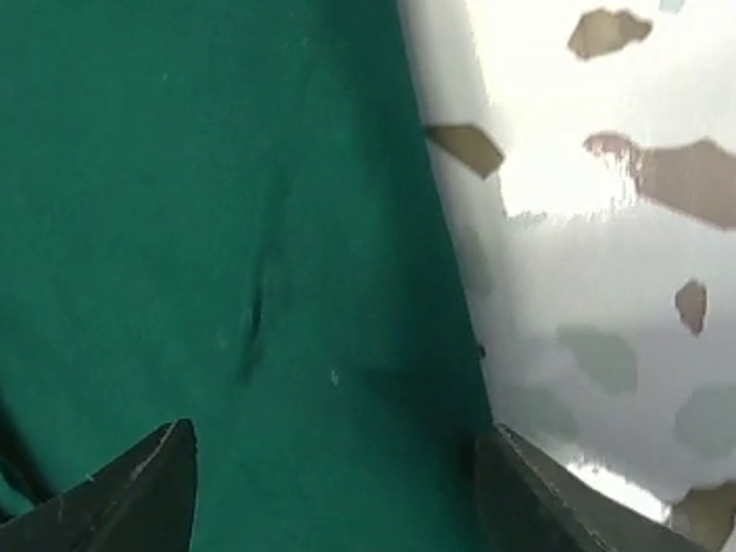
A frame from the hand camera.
Question: Verify: the spot at pixel x=530, y=496 has smaller depth from the camera than the spot at pixel x=82, y=403.
Answer: yes

Question: Please determine how far apart the cloth @ x=119, y=144 and the spot at pixel x=470, y=178 are.
Answer: 95 mm

Question: From this vantage point, how far off is the cloth @ x=119, y=144?
Answer: 204 mm

Question: Depth estimate for the spot at pixel x=313, y=234, please.
Answer: 163 mm

Question: How far off is the spot at pixel x=78, y=390 from whoever took this picture?
Answer: 234 mm

